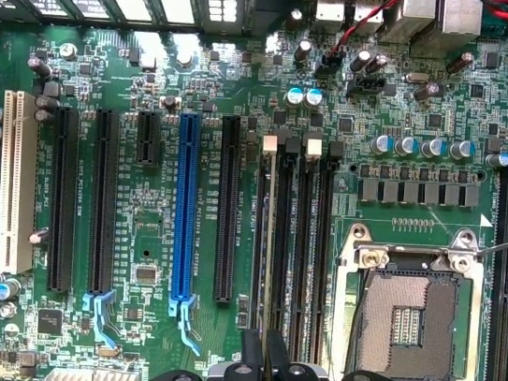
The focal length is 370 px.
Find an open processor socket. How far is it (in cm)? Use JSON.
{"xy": [407, 316], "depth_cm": 18.9}
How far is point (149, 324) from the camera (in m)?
0.188
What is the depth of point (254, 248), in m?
0.188
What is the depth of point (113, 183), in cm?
18.5
